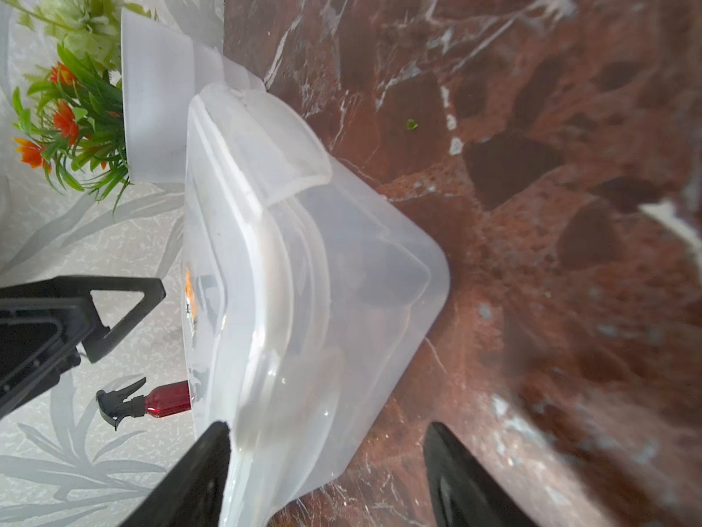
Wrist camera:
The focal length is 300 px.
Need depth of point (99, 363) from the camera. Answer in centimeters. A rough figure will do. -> 50 centimetres
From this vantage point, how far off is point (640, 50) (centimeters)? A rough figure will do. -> 8 centimetres
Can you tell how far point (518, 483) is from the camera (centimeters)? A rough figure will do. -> 10 centimetres
